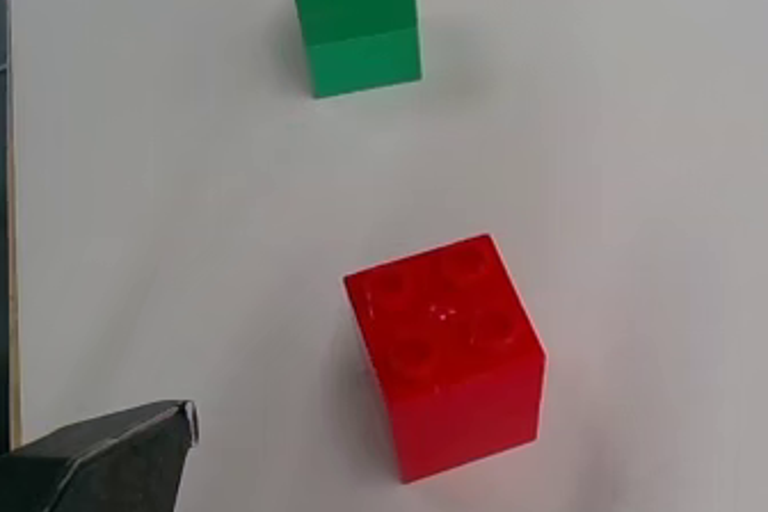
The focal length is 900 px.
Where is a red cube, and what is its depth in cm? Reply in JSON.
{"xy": [458, 360], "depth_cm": 16.5}
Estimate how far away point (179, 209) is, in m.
0.236
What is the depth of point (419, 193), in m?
0.235
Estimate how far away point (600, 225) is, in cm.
22.6
